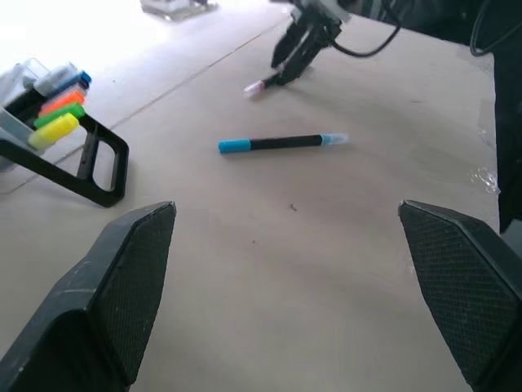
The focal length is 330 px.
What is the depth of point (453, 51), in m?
0.564
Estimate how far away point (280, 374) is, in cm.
18.5
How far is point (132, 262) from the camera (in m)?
0.069
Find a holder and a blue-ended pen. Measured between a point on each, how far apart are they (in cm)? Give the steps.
Holder: at (72, 147), depth ~ 29.7 cm
Blue-ended pen: at (280, 144), depth ~ 32.5 cm
Difference across the image ~ 19.4 cm
Depth difference = 32.5 - 29.7 = 2.8 cm
Distance = sqrt(difference across the image**2 + depth difference**2) = sqrt(19.4**2 + 2.8**2) = 19.6 cm
